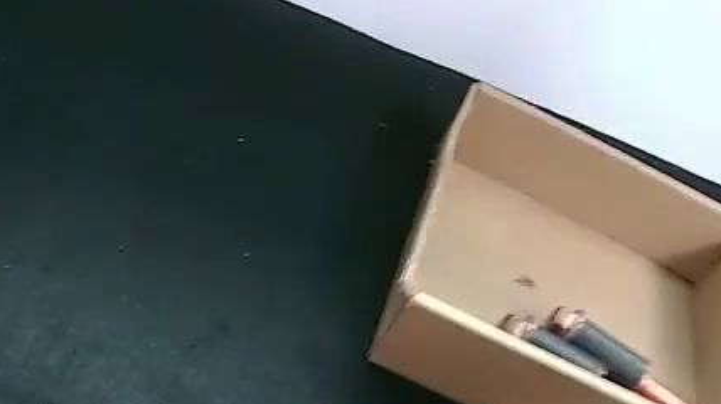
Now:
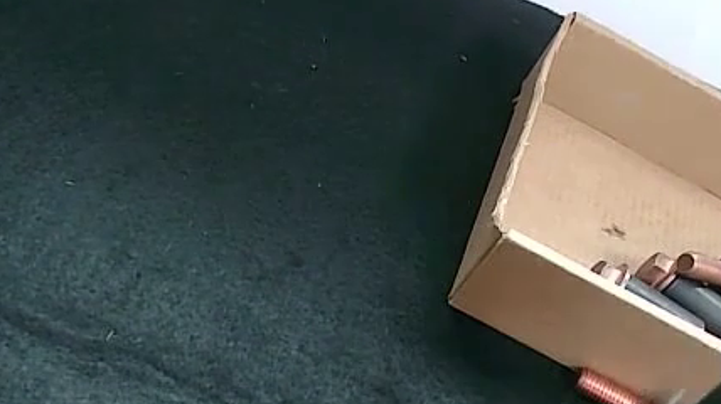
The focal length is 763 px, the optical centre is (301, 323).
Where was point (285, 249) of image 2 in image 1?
[214, 318]
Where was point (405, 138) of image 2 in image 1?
[327, 205]
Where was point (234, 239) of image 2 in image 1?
[166, 311]
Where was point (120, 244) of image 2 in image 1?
[57, 323]
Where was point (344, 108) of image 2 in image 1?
[269, 180]
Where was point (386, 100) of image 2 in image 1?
[309, 169]
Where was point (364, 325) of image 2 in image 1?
[290, 386]
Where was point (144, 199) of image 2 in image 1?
[78, 277]
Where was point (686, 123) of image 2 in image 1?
[587, 180]
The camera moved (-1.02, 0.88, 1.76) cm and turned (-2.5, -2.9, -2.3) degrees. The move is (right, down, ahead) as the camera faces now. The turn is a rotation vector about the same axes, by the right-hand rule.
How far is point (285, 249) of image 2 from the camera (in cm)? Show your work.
Same point in image 1: (214, 318)
Lens distortion: small
With the camera's turn undone = (214, 318) rotated by (2.5, 2.9, 2.3) degrees = (254, 282)
Parallax in y = 282 - 249 = 33 px
Pixels from centre = 282 - 323 = -41 px
Depth = (focal length · move down - pixels from centre · move ahead) / parallax = (763 · 0.88 - (-41) · 1.76) / 33 = (671.44 - (-72.16)) / 33 = 743.6 / 33 = 22.5 cm
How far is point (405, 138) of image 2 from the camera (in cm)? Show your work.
Same point in image 1: (327, 205)
Lens distortion: small
With the camera's turn undone = (327, 205) rotated by (2.5, 2.9, 2.3) degrees = (372, 172)
Parallax in y = 172 - 138 = 34 px
Pixels from centre = 172 - 323 = -151 px
Depth = (focal length · move down - pixels from centre · move ahead) / parallax = (763 · 0.88 - (-151) · 1.76) / 34 = (671.44 - (-265.76)) / 34 = 937.2 / 34 = 27.6 cm
